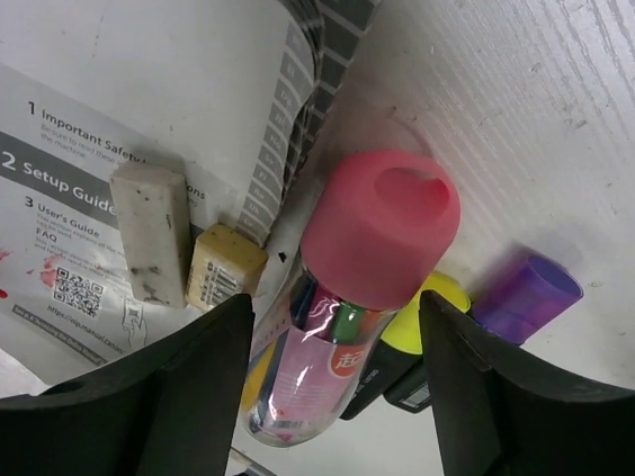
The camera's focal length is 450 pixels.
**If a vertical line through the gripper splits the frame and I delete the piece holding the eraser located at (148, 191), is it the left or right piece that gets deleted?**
Left.

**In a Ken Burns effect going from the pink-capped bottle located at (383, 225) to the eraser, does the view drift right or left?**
Left.

